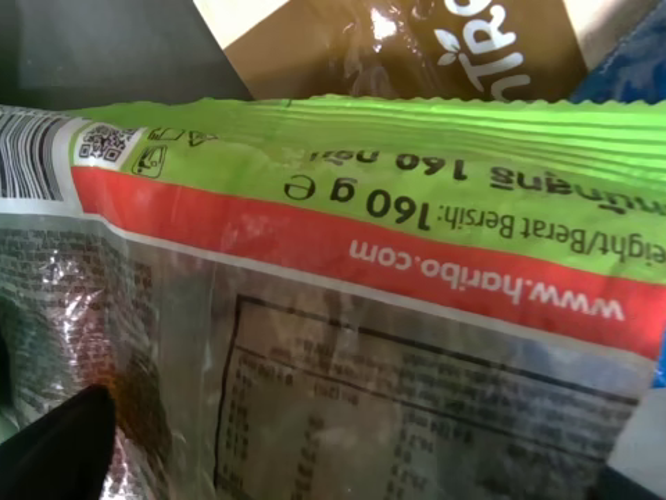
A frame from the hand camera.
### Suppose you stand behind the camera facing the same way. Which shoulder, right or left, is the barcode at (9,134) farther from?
right

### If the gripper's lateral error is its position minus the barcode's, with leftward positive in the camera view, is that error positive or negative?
negative

